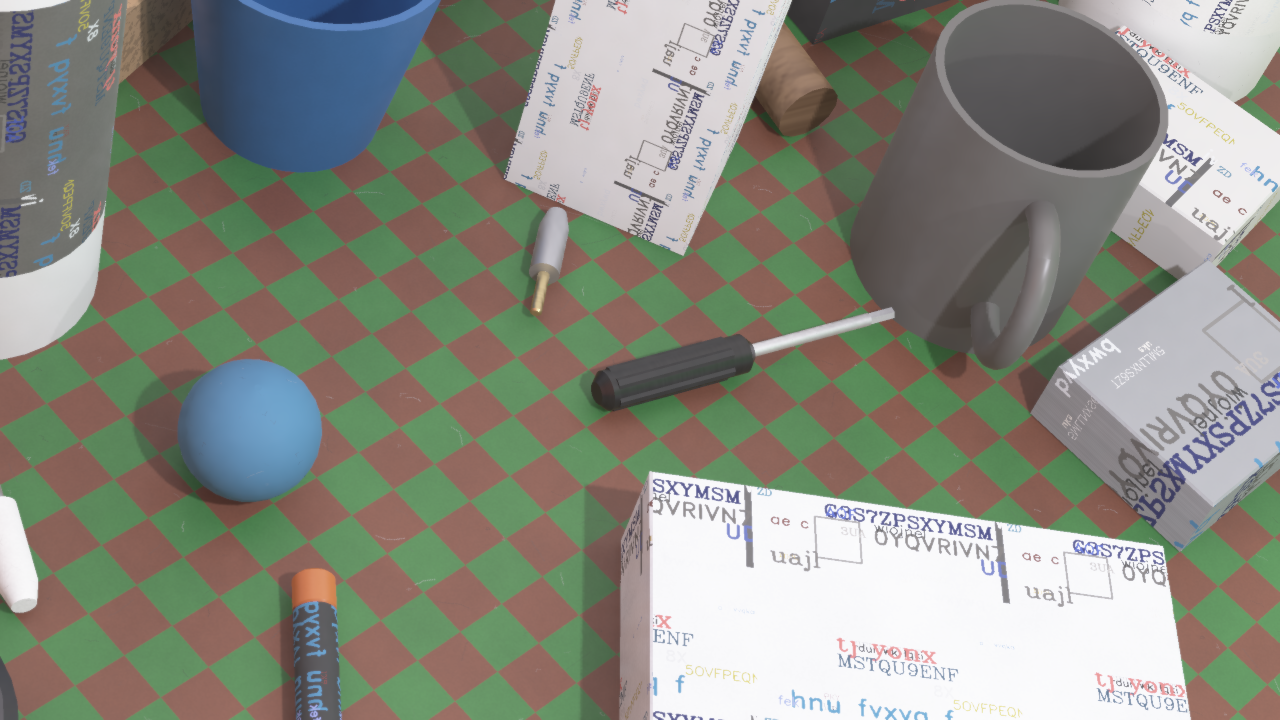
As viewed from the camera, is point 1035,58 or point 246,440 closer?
point 246,440

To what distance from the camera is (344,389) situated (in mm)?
776

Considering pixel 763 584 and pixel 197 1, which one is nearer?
pixel 763 584

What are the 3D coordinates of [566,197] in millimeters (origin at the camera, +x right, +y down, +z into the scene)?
(-25, -56, 844)

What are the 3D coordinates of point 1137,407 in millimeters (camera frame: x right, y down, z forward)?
(166, 16, 815)

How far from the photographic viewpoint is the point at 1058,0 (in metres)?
0.982

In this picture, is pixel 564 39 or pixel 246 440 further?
pixel 564 39

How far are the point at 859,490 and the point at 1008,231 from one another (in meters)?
0.098

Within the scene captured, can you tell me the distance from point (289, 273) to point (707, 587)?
18.6cm

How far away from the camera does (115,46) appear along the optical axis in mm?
683

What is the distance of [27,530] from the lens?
0.717m

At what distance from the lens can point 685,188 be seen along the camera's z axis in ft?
2.698

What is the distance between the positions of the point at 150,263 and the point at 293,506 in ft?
0.336

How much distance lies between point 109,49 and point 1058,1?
0.441 m

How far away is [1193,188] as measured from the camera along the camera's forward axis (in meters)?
0.890

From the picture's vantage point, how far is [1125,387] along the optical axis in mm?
819

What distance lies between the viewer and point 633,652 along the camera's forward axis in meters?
0.719

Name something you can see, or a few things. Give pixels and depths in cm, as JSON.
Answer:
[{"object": "ball", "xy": [249, 430], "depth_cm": 71.0}, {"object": "plug", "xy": [548, 255], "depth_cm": 81.8}]
